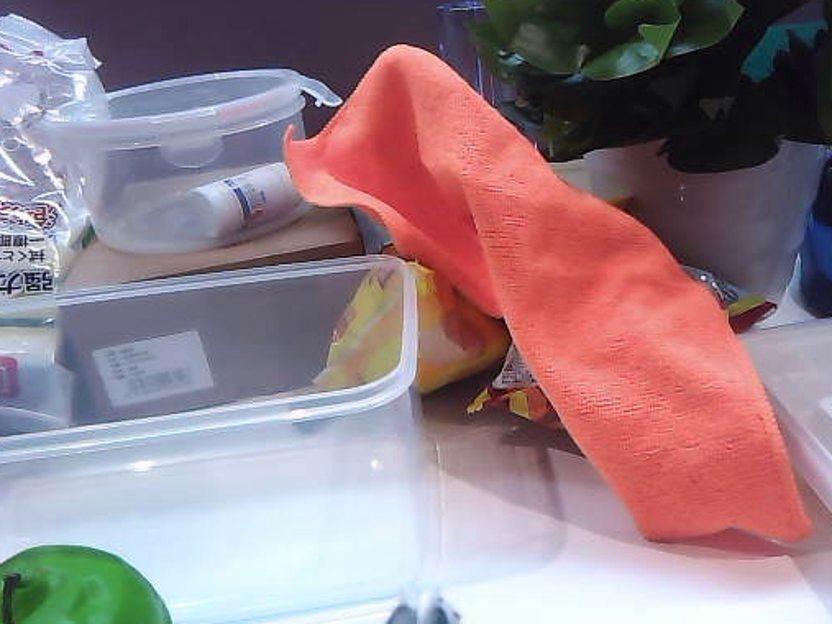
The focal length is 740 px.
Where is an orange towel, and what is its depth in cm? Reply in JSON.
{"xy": [634, 355], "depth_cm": 32.4}
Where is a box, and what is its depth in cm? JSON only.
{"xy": [263, 491], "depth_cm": 28.9}
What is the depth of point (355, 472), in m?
0.291
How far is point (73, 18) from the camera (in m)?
0.623
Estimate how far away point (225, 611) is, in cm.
31.0
